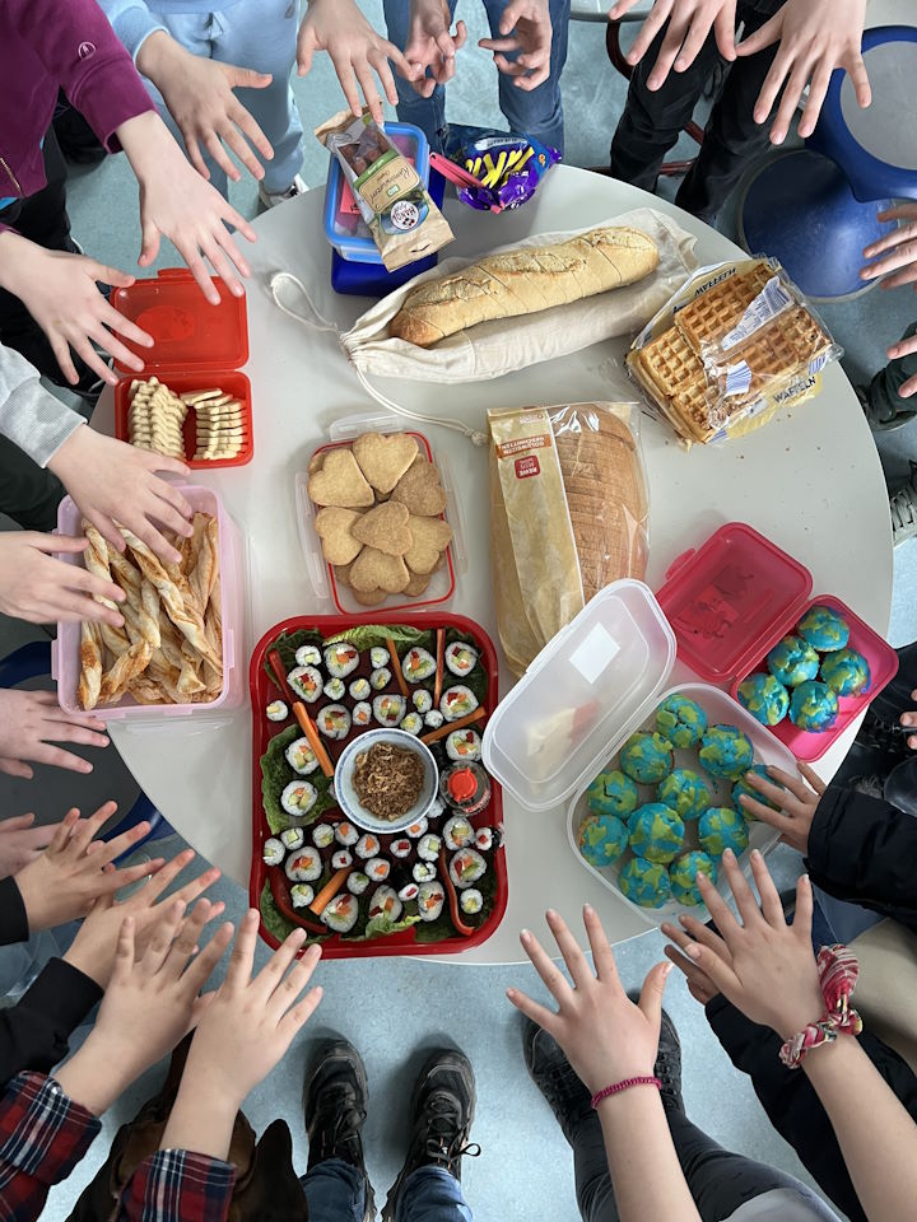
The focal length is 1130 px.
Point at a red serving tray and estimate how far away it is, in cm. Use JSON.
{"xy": [335, 749], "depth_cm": 128.4}
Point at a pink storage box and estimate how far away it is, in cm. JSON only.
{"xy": [229, 621], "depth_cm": 128.4}
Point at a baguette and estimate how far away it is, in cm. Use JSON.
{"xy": [524, 283], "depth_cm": 134.0}
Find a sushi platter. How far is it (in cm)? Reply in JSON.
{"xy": [375, 784], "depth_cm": 125.1}
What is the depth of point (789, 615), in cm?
131.2
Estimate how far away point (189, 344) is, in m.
1.38
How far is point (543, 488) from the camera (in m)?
1.31
